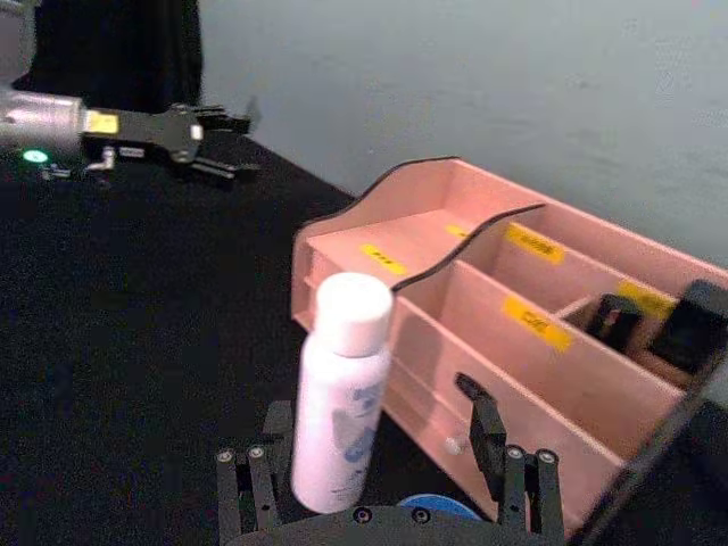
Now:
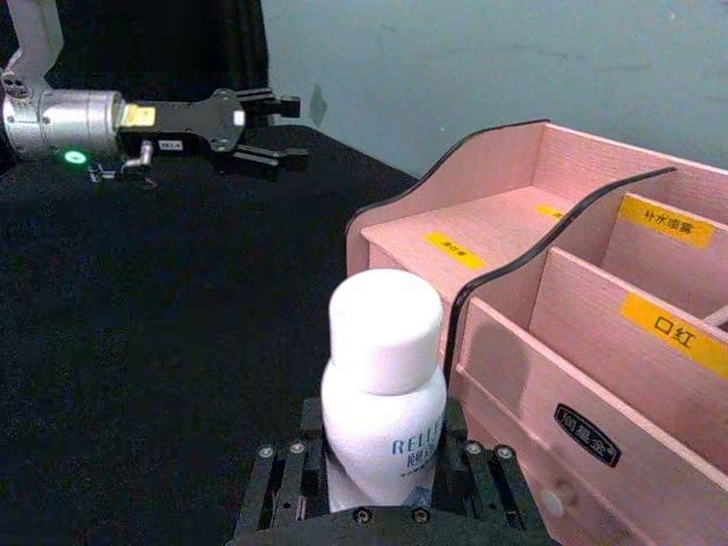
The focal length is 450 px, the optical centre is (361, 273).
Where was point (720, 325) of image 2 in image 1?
[565, 318]
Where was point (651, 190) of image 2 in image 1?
[527, 220]
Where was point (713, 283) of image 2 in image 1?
[563, 290]
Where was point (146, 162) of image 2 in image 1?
[109, 166]
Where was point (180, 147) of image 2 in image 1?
[141, 154]
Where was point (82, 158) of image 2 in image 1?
[42, 158]
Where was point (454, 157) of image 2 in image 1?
[384, 183]
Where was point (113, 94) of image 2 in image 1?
[77, 101]
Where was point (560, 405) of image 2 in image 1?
[458, 373]
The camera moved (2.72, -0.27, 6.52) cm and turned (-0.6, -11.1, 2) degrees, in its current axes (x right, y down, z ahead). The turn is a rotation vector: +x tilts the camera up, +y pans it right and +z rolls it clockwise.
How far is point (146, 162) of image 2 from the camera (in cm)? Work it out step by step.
Same point in image 1: (109, 166)
Lens distortion: small
With the camera's turn undone = (109, 166) rotated by (0.6, 11.1, -2) degrees = (210, 177)
Disparity in x = 210 - 146 = 64 px
Pixels from centre = 210 - 361 = -151 px
Depth = (focal length * move right - pixels from centre * move ahead) / disparity = (450 * 2.72 - (-151) * 6.52) / 64 = (1224 - (-984.52)) / 64 = 2208.52 / 64 = 34.5 cm
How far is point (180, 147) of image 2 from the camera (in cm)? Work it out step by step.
Same point in image 1: (141, 154)
Lens distortion: small
With the camera's turn undone = (141, 154) rotated by (0.6, 11.1, -2) degrees = (237, 163)
Disparity in x = 237 - 180 = 57 px
Pixels from centre = 237 - 361 = -124 px
Depth = (focal length * move right - pixels from centre * move ahead) / disparity = (450 * 2.72 - (-124) * 6.52) / 57 = (1224 - (-808.48)) / 57 = 2032.48 / 57 = 35.7 cm
